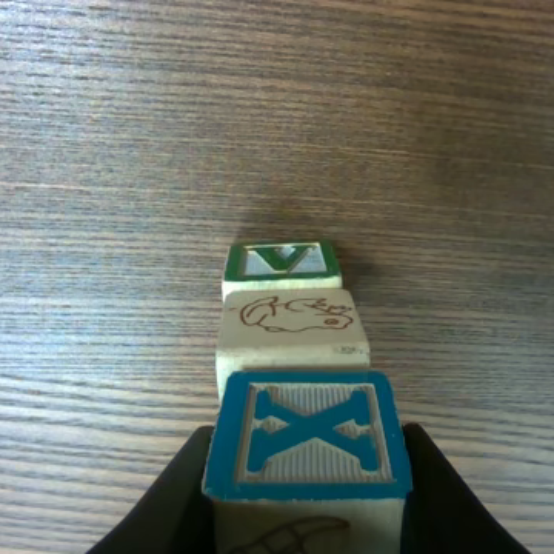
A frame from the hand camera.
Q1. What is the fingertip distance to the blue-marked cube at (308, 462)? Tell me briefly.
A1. 2.2 cm from the fingertips.

